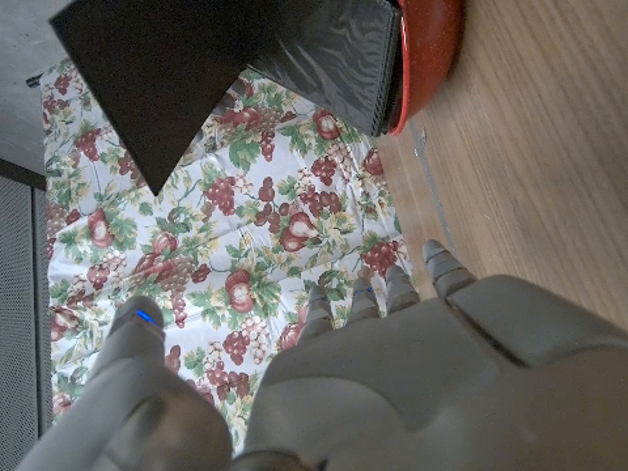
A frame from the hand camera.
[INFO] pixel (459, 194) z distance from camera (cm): 30.6
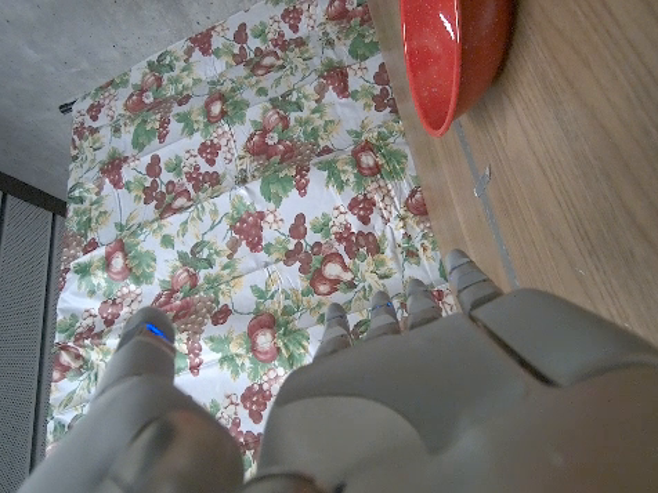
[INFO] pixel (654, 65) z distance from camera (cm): 14.4
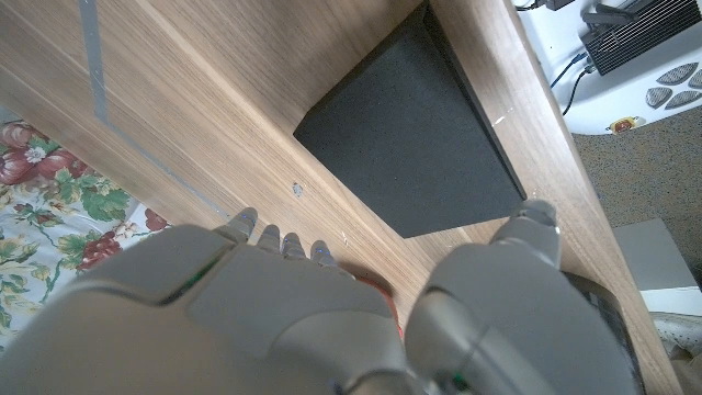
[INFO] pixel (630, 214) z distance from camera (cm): 106.6
